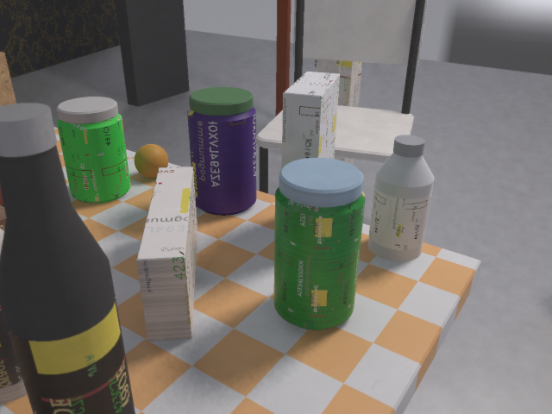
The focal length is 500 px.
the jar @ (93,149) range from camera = 61.4 centimetres.
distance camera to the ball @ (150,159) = 69.6 centimetres.
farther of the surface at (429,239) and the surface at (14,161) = The surface at (429,239).
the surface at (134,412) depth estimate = 33.9 centimetres.
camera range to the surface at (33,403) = 29.5 centimetres.
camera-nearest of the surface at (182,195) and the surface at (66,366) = The surface at (66,366).
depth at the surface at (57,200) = 25.1 centimetres.
